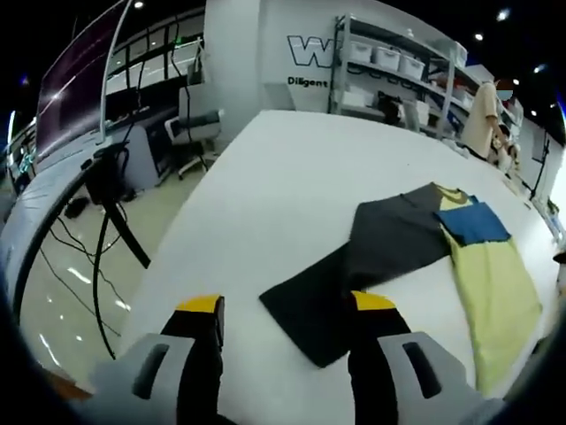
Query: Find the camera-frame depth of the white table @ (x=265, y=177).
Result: Around 32.1 cm.
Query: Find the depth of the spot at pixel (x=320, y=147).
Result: Around 44.9 cm.
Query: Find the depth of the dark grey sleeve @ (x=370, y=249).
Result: Around 20.1 cm.
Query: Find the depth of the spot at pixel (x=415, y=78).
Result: Around 134.3 cm.
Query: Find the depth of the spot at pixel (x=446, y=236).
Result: Around 20.8 cm.
